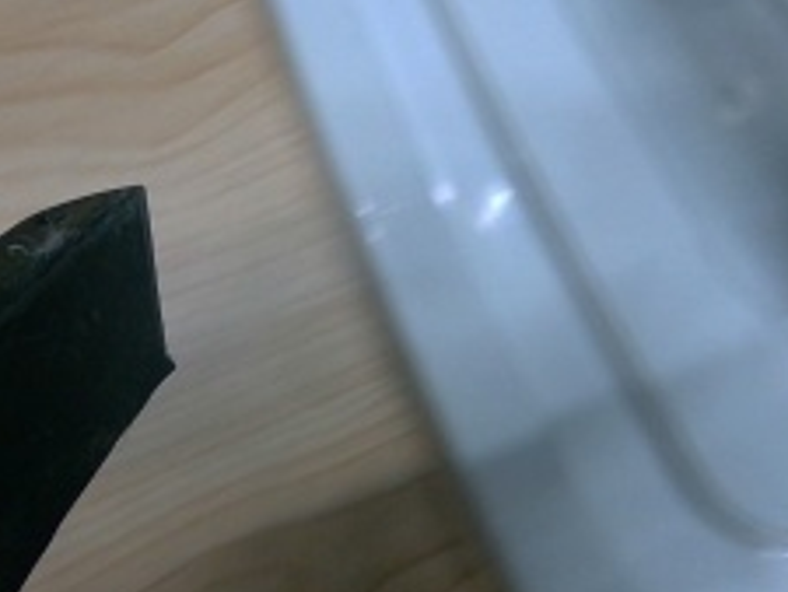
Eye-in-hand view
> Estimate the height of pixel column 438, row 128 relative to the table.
It's 0.0 in up.
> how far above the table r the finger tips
The tips are 1.8 in up.
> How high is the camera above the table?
It's 5.9 in up.
